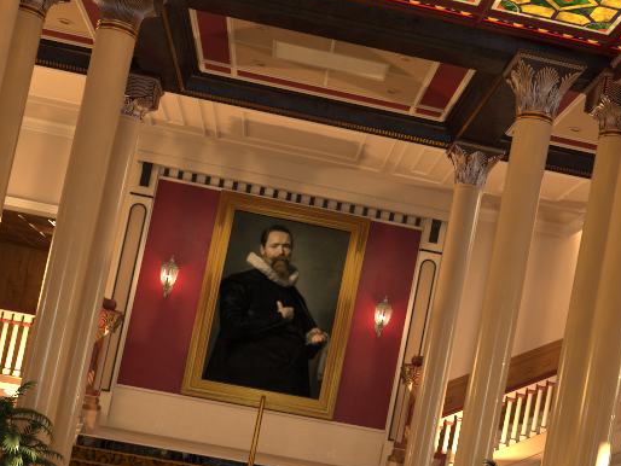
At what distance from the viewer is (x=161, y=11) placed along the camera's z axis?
35.7ft

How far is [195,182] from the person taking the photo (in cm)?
1785

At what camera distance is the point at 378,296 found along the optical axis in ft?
58.1

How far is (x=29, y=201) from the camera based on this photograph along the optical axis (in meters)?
17.8

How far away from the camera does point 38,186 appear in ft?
59.0

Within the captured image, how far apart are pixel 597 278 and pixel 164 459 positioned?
6357 millimetres

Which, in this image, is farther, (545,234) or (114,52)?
(545,234)

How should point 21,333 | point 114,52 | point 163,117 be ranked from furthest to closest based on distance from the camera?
point 21,333, point 163,117, point 114,52

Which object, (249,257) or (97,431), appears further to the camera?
(249,257)

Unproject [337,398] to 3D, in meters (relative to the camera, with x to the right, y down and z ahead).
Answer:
(0.50, 2.78, 17.38)

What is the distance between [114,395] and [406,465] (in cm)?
644

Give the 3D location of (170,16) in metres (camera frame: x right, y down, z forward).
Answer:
(-1.44, -2.20, 11.28)

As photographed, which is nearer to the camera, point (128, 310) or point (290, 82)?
point (290, 82)

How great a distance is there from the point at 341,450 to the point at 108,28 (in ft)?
31.1

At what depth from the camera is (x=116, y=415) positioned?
1716 cm

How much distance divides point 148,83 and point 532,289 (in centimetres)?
824

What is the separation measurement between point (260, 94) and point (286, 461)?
5435 mm

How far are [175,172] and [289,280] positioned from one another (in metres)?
2.63

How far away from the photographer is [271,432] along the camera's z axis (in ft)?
56.5

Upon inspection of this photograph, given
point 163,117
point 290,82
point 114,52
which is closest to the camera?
point 114,52

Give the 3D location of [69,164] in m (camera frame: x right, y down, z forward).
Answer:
(-2.13, -0.58, 9.66)

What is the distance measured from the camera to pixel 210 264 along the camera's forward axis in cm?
1761

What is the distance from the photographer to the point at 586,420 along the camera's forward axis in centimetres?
864
